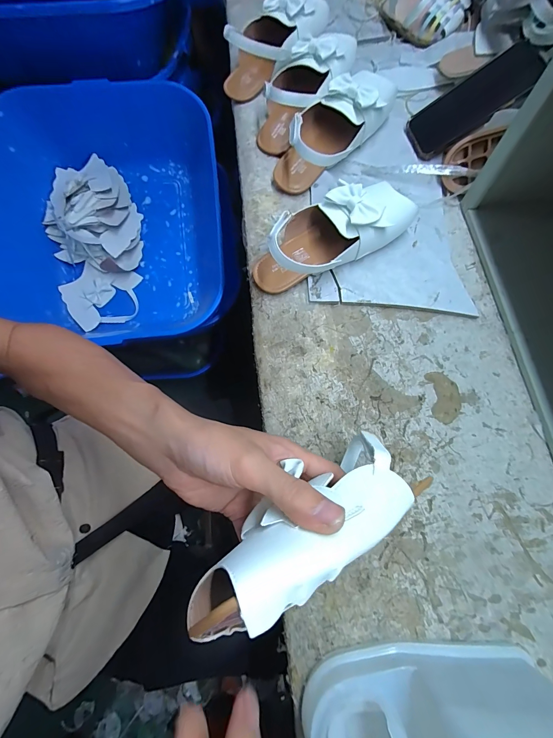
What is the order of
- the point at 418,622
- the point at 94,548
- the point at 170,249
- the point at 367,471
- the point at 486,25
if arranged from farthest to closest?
1. the point at 170,249
2. the point at 486,25
3. the point at 94,548
4. the point at 418,622
5. the point at 367,471

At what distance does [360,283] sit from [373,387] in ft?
0.44

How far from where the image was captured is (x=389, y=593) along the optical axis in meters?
0.30

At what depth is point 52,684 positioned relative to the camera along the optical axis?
345mm

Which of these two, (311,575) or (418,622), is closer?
(311,575)

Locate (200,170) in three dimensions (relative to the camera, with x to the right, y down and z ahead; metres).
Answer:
(-0.199, -0.518, 0.822)

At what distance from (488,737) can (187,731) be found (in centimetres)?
19.7

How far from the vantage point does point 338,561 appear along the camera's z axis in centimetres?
16.5

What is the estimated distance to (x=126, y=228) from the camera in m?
0.79

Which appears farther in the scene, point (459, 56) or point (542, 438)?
point (459, 56)

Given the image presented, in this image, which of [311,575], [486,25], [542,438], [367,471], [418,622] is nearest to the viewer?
[311,575]

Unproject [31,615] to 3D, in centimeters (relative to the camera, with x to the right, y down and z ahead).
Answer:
(-22.5, 22.7, 28.1)

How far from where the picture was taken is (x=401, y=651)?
276 millimetres

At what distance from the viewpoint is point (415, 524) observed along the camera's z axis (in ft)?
1.06

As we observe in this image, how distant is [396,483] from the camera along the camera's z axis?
22.4 centimetres

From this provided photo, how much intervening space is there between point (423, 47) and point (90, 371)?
0.68 m

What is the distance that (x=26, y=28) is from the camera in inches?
24.04

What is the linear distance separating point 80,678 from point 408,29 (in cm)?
100.7

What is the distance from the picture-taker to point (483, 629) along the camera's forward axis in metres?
0.29

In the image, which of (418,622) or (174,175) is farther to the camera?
(174,175)

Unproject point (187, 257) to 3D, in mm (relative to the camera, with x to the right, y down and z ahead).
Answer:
(-235, -293, 821)

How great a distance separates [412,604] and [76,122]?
3.636ft

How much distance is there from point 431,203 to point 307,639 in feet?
1.74
